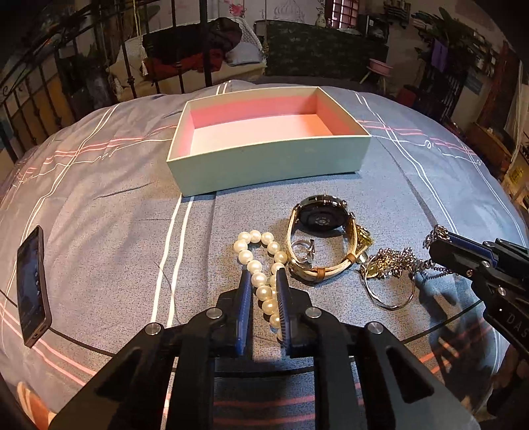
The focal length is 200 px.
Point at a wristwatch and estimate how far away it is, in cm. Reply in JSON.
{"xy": [324, 212], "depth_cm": 15.0}
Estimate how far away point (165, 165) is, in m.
0.23
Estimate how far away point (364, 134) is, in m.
0.18
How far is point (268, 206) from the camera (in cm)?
18.6
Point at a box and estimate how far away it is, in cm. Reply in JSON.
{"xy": [260, 135], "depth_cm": 25.8}
